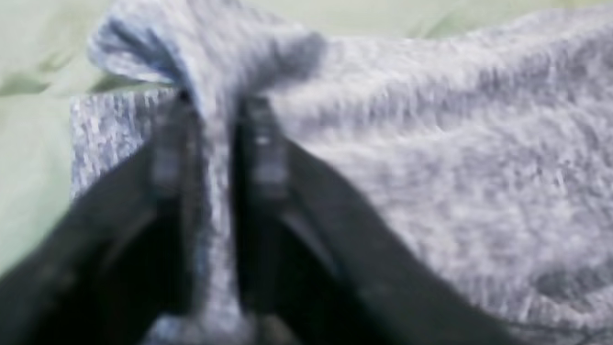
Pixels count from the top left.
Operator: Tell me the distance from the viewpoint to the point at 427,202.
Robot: roughly 15.4 centimeters
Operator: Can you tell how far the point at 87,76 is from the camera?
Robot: roughly 16.4 centimeters
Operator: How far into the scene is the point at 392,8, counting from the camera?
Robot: roughly 19.3 centimeters
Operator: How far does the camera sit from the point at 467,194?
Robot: roughly 15.7 centimeters
